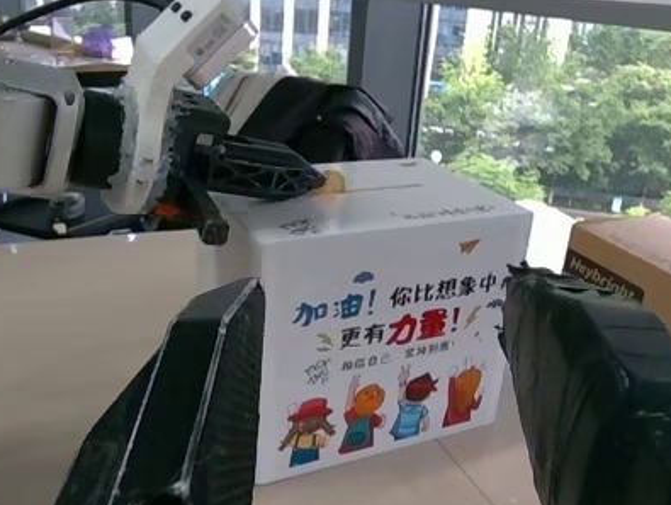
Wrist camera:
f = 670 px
- how far apart point x=444, y=395 and point x=440, y=408
I need it in mm.
= 10
- Under 45 mm from the camera, point x=155, y=427? True or false?
= false
- Of point x=153, y=403 and point x=658, y=225, which lies nearer to the camera?
= point x=153, y=403
- What distance is there between point x=153, y=403 and point x=525, y=278 (mm)?
= 56
- Is it point x=444, y=395 or point x=525, y=278 that's closer to the camera?
= point x=525, y=278
- I want to know how far point x=484, y=397 is from the camera. I need it in mm.
= 433
- Depth estimate for point x=440, y=408, please. I need it in mm.
= 418
- Using depth, how far is point x=658, y=225 from point x=155, y=427 (mm)?
= 575
